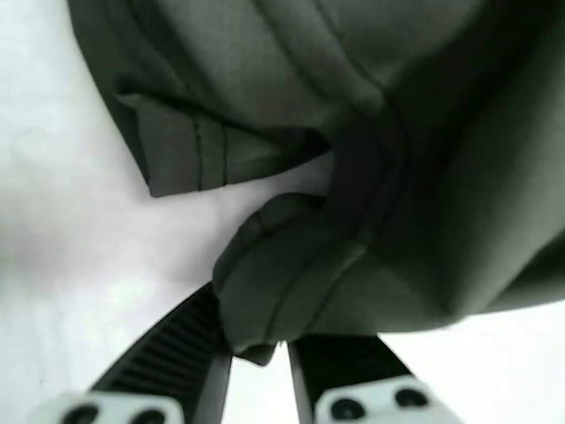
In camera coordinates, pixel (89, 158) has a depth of 4.2 in.
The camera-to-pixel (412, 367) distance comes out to 5.2 in.
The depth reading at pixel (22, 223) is 4.5 in.
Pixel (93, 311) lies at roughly 4.9 in from the camera.
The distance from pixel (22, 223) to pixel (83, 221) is 0.7 in.
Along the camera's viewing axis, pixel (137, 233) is 4.5 in out.
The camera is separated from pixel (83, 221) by 4.5 in.
